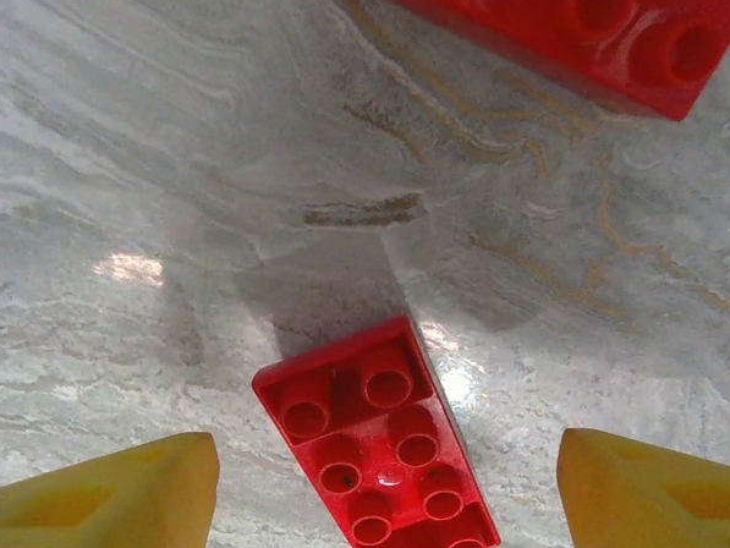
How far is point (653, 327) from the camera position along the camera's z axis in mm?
111

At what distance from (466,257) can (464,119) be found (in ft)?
0.093

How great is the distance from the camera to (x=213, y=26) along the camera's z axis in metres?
0.083

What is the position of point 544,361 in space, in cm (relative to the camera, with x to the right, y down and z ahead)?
(4.3, 2.1, 11.3)

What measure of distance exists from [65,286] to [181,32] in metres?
0.056

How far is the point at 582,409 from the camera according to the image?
0.119 metres

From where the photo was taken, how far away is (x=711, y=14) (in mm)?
67

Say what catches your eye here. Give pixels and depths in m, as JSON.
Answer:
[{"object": "red oblong brick", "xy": [379, 453], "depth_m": 0.096}]

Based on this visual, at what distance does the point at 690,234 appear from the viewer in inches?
4.02

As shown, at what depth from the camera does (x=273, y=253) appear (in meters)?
0.099

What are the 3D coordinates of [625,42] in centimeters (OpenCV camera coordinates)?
(3.8, -3.4, 6.9)

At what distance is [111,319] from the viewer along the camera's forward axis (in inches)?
4.04

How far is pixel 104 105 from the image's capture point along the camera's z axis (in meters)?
0.087

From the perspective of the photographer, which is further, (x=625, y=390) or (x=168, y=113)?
(x=625, y=390)

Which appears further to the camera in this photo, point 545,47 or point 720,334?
point 720,334

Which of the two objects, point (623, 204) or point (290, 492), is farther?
point (290, 492)

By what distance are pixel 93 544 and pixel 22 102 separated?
7.4 centimetres
